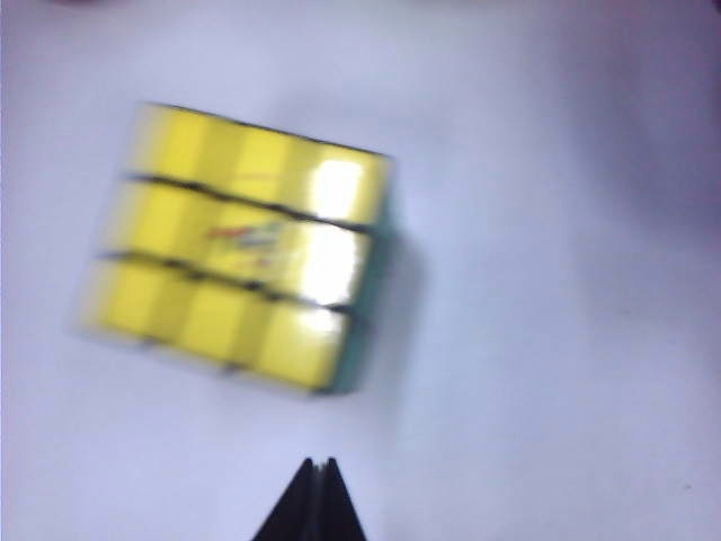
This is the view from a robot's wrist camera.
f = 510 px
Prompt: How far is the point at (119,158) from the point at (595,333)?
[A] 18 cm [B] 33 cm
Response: A

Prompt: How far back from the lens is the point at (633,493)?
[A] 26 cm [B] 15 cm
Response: B

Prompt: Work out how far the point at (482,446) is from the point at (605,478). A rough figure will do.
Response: 4 cm

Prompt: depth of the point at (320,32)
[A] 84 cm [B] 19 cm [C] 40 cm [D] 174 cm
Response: B

